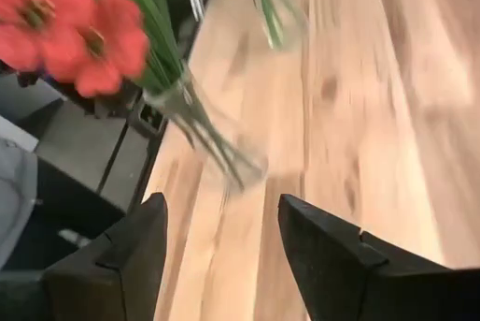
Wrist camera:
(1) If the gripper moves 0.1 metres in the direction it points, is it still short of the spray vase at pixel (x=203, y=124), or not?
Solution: Yes
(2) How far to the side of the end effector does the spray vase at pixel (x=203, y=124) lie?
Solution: Left by 0.007 metres
